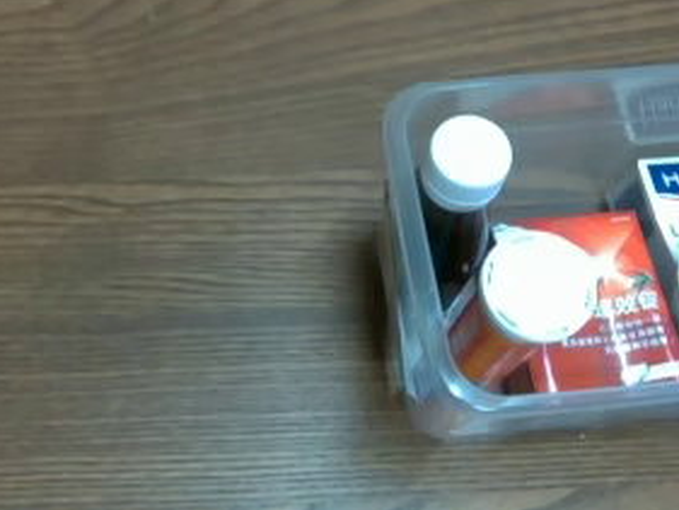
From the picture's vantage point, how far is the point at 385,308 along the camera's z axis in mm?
375

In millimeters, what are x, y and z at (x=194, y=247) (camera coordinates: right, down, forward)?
(-70, -3, 377)

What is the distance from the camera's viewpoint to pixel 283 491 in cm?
33.4

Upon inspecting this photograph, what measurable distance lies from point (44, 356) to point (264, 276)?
4.21 inches

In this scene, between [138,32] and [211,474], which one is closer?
[211,474]

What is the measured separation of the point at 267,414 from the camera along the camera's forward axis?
1.137ft

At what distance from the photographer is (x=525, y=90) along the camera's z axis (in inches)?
12.28

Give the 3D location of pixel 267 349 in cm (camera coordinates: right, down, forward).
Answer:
(-3.4, 4.3, 35.9)

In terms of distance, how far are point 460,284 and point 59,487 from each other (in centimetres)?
19.0

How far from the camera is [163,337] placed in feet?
1.169

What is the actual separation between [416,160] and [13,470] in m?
0.212

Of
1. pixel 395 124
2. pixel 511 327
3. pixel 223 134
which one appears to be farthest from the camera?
pixel 223 134

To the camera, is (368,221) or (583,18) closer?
(368,221)

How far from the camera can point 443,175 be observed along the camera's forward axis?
10.98 inches

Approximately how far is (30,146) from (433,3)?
236 mm

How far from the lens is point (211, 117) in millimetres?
408

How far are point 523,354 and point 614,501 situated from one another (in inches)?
5.64

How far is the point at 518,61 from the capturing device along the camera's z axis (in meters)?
0.445

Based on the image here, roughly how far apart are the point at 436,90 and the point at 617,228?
11.9 cm

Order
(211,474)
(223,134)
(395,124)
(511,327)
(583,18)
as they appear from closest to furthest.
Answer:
(511,327) < (395,124) < (211,474) < (223,134) < (583,18)

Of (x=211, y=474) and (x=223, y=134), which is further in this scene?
(x=223, y=134)

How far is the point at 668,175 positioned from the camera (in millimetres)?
373

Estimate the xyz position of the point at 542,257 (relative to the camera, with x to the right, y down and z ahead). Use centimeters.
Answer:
(6.0, 0.1, 23.7)
